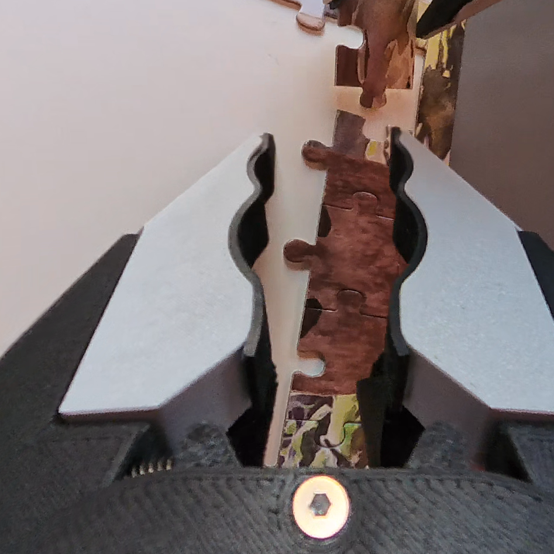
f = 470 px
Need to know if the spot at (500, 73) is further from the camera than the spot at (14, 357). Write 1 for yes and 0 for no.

1

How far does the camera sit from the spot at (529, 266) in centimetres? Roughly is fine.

Close to 8 cm.

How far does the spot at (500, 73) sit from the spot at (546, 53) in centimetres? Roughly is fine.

My estimate is 3 cm.

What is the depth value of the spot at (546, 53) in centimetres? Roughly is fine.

The camera is 17 cm from the spot at (546, 53).

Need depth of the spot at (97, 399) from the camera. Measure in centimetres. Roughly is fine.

About 7 cm from the camera.

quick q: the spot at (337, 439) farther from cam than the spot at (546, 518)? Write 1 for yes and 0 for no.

1

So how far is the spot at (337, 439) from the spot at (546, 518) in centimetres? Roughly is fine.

11 cm or so.

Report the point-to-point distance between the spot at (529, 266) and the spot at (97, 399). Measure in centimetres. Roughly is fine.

About 7 cm apart.

